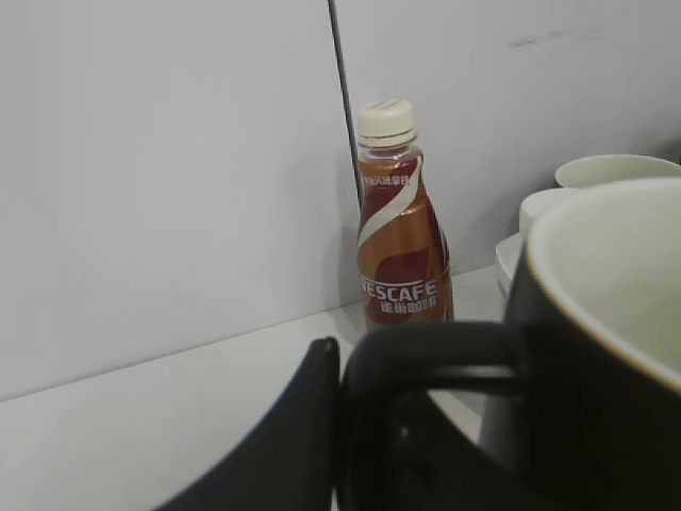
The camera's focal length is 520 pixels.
(1) how far is the surface at (258, 201) from the surface at (38, 196) in real life
Report lengths in millimeters.
Solution: ~133mm
(2) how far is the surface at (446, 316) from the brown coffee bottle at (398, 228) in real life
Report lengths in millimeters.
Solution: ~69mm
(3) how far is the surface at (278, 454) from the surface at (86, 51) in real life
Report lengths in millimeters.
Solution: ~295mm
(4) how far is the surface at (35, 441) from the surface at (327, 154) in real life
Report lengths in millimeters.
Solution: ~258mm
(5) Given the surface at (258, 201) and the brown coffee bottle at (398, 228), return the one farther from the camera.
Solution: The surface at (258, 201)
(6) How much farther away does the surface at (327, 154) sit than the surface at (86, 51)? Report lengths in millimeters.
Solution: ~59mm
